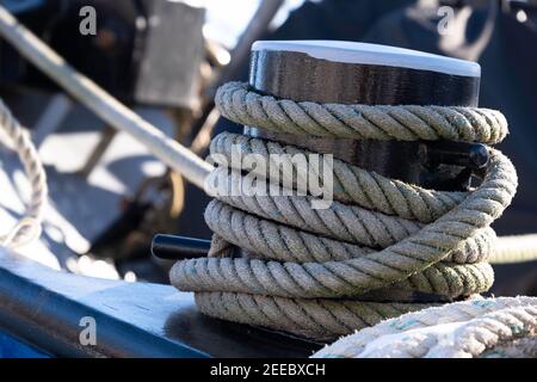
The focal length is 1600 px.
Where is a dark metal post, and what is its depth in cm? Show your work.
Location: (374, 88)
Opposite edges: (252, 53), (481, 151)
Size in pixels = √((481 - 252)² + (151 - 53)²) = 249 px
Physical size ≈ 24.8 cm
Depth = focal length × physical size / size in pixels = 1600 × 24.8 / 249 = 159.4 cm
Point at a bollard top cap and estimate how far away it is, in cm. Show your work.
Location: (374, 56)
Opposite edges: (257, 42), (479, 68)
Size in pixels = √((479 - 257)² + (68 - 42)²) = 224 px
Physical size ≈ 22.1 cm
Depth = focal length × physical size / size in pixels = 1600 × 22.1 / 224 = 157.9 cm
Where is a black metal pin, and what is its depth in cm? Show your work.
Location: (457, 154)
Opposite edges: (425, 151), (488, 156)
Size in pixels = √((488 - 425)² + (156 - 151)²) = 63 px
Physical size ≈ 6.3 cm
Depth = focal length × physical size / size in pixels = 1600 × 6.3 / 63 = 160.0 cm
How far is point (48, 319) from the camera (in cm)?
166.9
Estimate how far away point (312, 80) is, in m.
1.593
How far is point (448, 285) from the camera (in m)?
1.606
